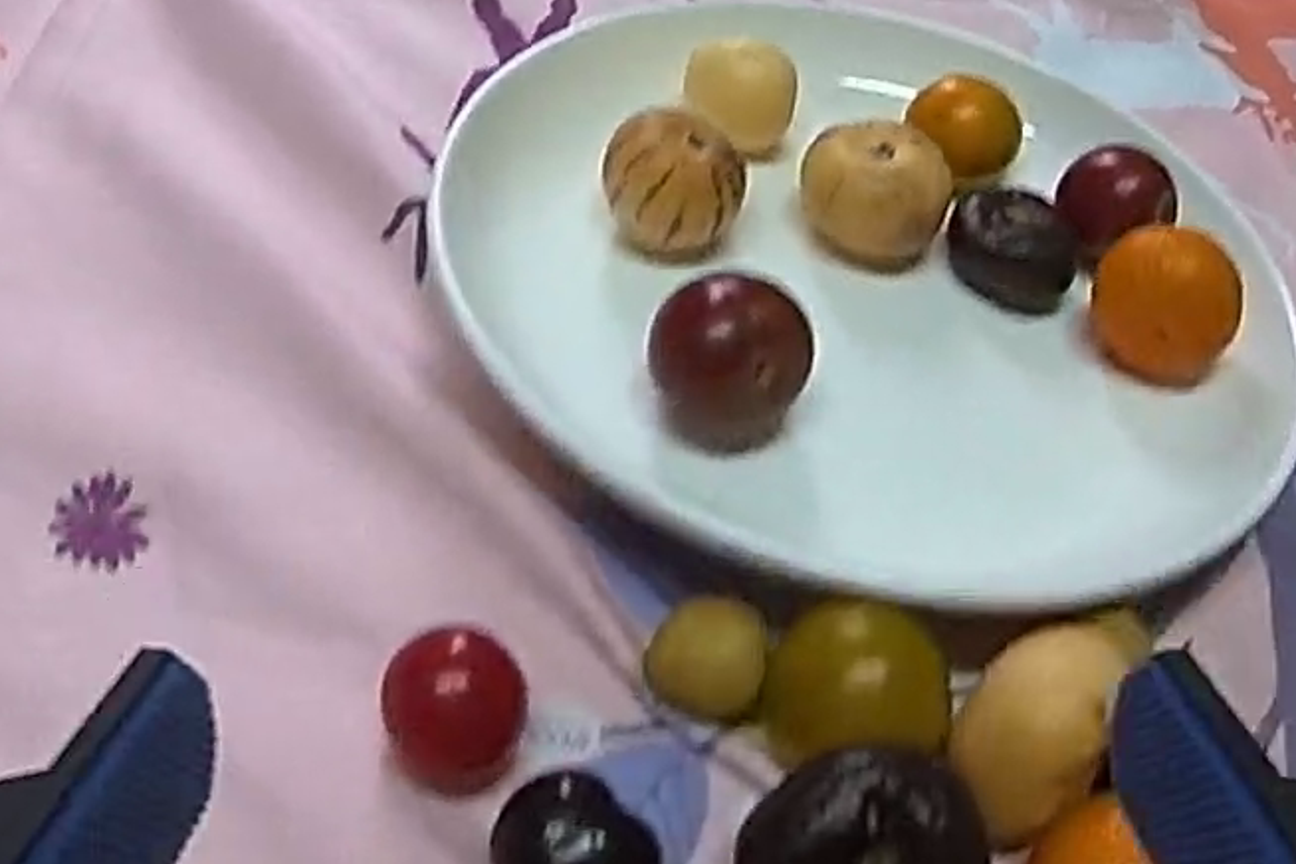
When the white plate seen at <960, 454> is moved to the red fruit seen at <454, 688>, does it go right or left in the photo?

left

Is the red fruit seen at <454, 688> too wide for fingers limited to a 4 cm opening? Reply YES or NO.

NO

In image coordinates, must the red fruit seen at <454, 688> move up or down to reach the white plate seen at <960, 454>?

up

